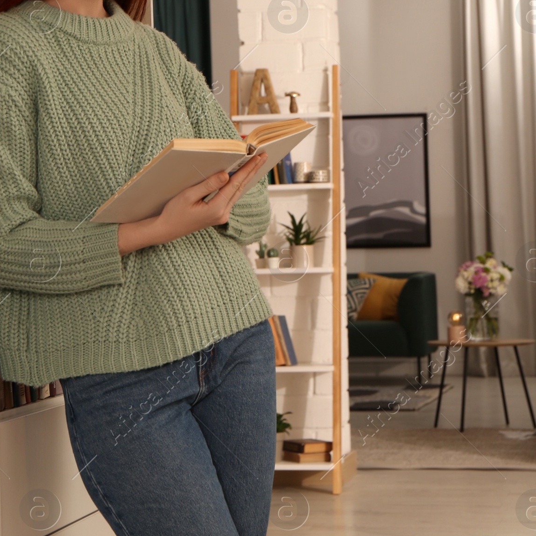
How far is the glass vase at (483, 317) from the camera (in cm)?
577.3
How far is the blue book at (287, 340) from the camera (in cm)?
422.3
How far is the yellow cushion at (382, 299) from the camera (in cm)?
743.8
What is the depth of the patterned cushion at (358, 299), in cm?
751.2
